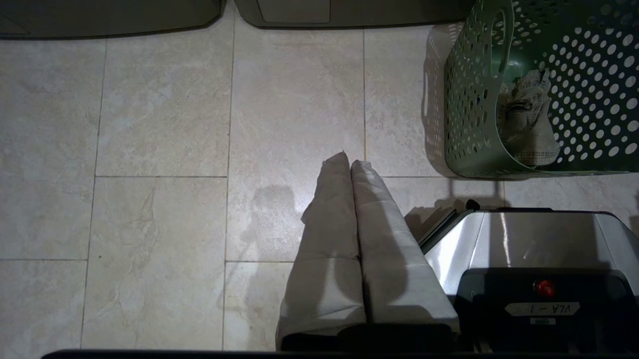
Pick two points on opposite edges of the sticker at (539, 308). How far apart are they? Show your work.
Real span ~ 12.2 cm
Edges: (505, 309), (579, 308)
Span in the image = sqrt((579 - 505)**2 + (309 - 308)**2) = 74 px
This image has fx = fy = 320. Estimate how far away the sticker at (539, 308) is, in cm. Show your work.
Distance = focal length * real span / span in the image = 320 * 12.2 / 74 = 52.8 cm
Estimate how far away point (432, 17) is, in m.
0.811
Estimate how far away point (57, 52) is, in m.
0.872
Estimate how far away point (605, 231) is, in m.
0.537
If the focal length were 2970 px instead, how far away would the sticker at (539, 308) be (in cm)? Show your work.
Distance = focal length * real span / span in the image = 2970 * 12.2 / 74 = 489.6 cm
